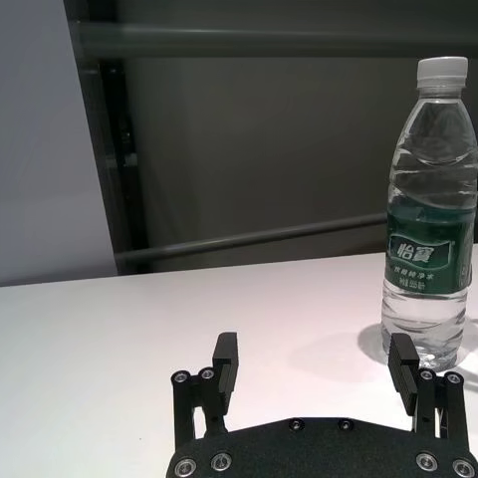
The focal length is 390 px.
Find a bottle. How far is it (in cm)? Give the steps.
Pixel: (432, 194)
Endpoints: (387, 209), (474, 215)
Span in the image = √((474 − 387)² + (215 − 209)²) = 87 px
Real span ≈ 5.6 cm
Distance from the camera = focal length × real span / span in the image = 390 × 5.6 / 87 = 25.1 cm
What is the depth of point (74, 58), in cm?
41.4
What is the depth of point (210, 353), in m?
0.32
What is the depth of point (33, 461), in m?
0.23
